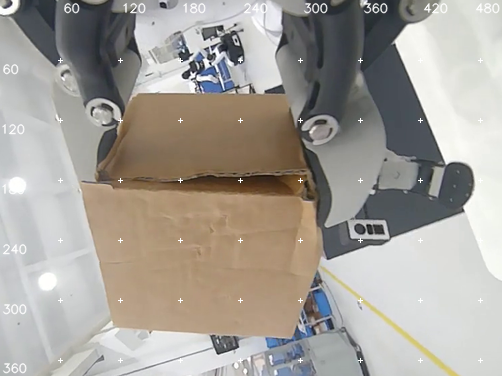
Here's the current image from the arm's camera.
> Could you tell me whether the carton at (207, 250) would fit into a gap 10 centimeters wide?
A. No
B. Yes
B.
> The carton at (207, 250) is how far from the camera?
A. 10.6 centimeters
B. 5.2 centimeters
A.
